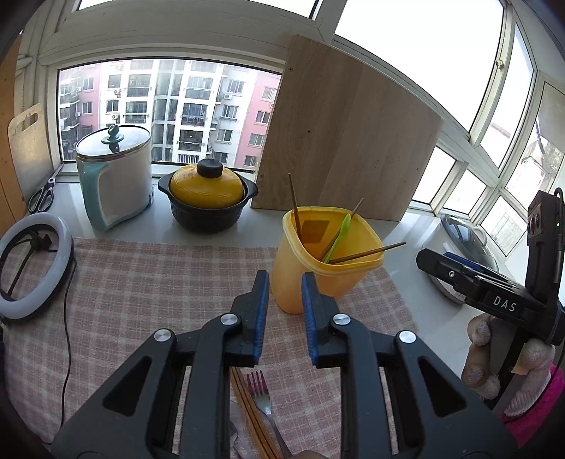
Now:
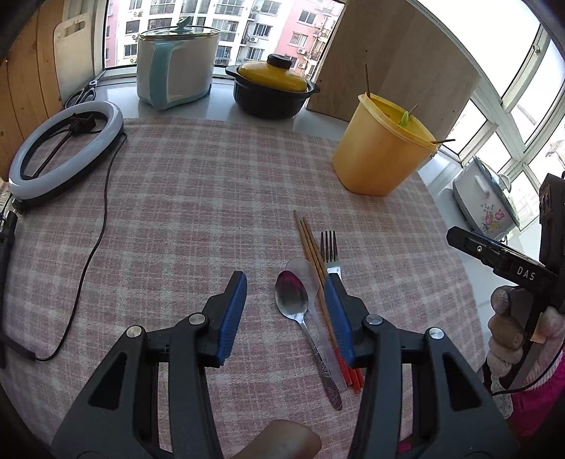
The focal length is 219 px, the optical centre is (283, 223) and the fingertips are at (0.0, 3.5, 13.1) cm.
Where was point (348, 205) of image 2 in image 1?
[284, 331]
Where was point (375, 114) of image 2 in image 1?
[295, 249]
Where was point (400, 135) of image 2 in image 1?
[324, 271]
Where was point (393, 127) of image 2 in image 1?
[315, 265]
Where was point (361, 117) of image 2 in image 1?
[285, 247]
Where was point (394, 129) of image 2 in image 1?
[316, 266]
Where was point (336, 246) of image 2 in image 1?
[265, 382]
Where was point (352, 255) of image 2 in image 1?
[284, 385]
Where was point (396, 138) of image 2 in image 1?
[321, 274]
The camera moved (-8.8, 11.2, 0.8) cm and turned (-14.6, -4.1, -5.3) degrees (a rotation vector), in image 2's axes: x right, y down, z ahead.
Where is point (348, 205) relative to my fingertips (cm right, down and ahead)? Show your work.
In image 1: (284, 331)
Lens distortion: too large to triangulate
Depth ~ 32.9 cm
Right of the camera ~ 10.1 cm
Down from the camera ~ -2.8 cm
From the fingertips = (right, down, depth) - fingertips = (10.1, -2.8, 32.9) - (0.0, 3.5, 13.1) = (10.1, -6.3, 19.8) cm
Would closing now pinch that exact spot? no
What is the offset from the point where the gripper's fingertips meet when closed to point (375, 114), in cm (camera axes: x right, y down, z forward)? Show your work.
In image 1: (295, 249)
Lens distortion: too large to triangulate
Depth ~ 24.3 cm
Right of the camera ~ 12.0 cm
Down from the camera ~ -14.2 cm
From the fingertips = (right, down, depth) - fingertips = (12.0, -14.2, 24.3) - (0.0, 3.5, 13.1) = (12.0, -17.7, 11.2) cm
Would closing now pinch that exact spot? no
